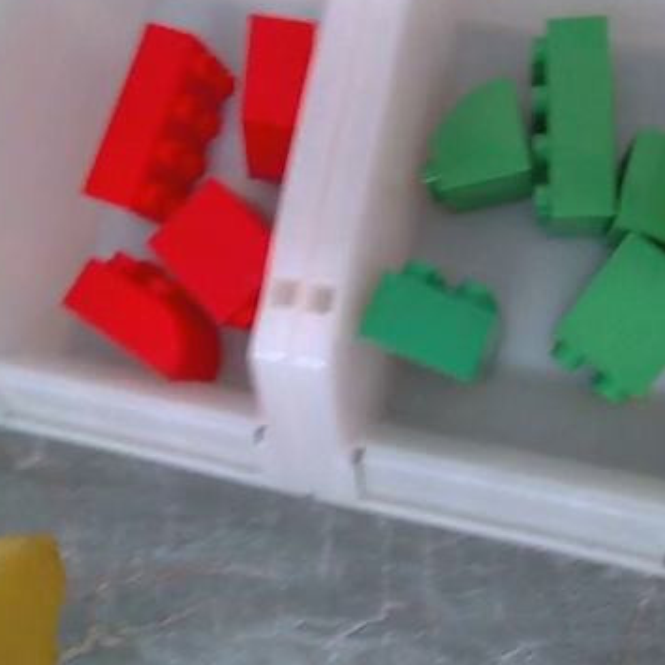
If a tool must reach the green lego at column 634, row 318 from the side not facing the green brick at column 478, row 168, is that left or right, from the camera's view?
=> right
If someone named the wrong side of the green lego at column 634, row 318 for the green brick at column 478, row 168 from the camera's view, which side would the error say: right or left?
=> right
Which half, top or bottom, does the red lego at column 166, row 121 occupy after the frame is given a three-quarter turn clockwise?
=> bottom
